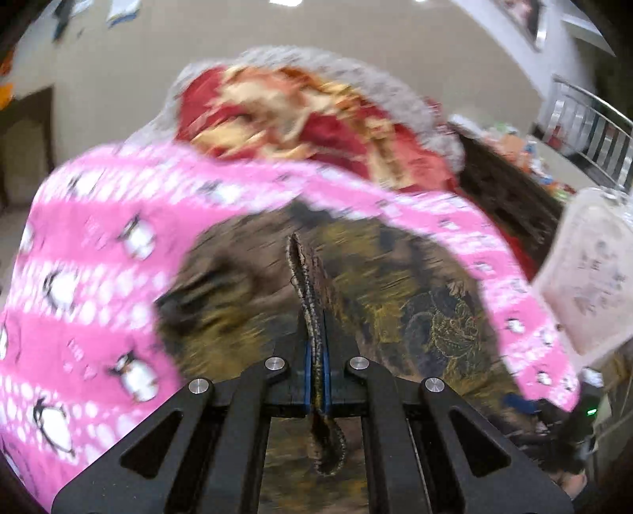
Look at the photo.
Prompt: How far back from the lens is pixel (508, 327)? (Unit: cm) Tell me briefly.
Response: Roughly 32.8 centimeters from the viewpoint.

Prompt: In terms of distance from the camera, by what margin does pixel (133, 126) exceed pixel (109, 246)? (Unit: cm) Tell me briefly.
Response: Approximately 62.5 centimeters.

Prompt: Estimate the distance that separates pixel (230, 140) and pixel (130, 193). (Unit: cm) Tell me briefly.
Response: 22.6 centimeters or so.

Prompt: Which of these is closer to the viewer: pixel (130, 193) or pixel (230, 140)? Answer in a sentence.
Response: Pixel (130, 193) is in front.

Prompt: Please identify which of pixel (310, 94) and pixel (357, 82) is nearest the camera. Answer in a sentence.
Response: It looks like pixel (310, 94) is nearer.

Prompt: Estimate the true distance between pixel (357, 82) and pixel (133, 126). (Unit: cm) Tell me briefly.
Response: Best guess: 104.0 centimeters.

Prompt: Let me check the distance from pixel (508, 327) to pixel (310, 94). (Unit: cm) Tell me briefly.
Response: Roughly 78.7 centimeters.

